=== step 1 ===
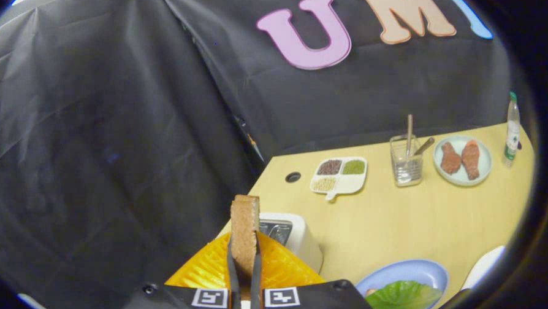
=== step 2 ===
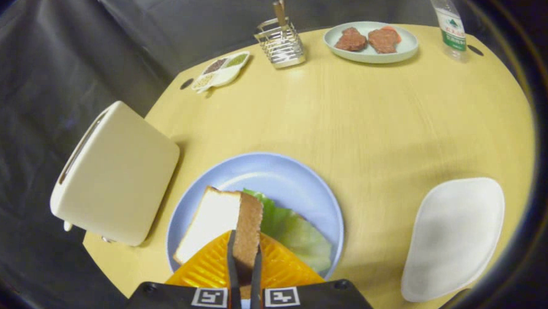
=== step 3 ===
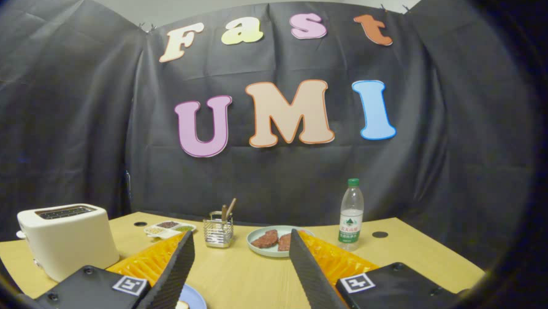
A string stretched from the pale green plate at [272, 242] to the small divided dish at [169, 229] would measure 37.3 centimeters.
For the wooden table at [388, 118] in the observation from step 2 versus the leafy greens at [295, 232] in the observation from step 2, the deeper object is the wooden table.
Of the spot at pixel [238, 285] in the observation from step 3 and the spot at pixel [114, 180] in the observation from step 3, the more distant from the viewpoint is the spot at pixel [114, 180] in the observation from step 3.
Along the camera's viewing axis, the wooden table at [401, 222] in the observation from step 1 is 35.3 centimeters out.
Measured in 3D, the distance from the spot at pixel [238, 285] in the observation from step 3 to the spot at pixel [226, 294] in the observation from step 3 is 4.3 centimeters.
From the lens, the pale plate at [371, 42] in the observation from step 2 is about 31.6 centimeters away.
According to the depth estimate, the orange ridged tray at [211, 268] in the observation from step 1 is 8.5 centimeters from the camera.
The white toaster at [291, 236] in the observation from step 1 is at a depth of 25.8 centimeters.
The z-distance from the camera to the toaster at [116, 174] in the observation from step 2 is 21.5 centimeters.
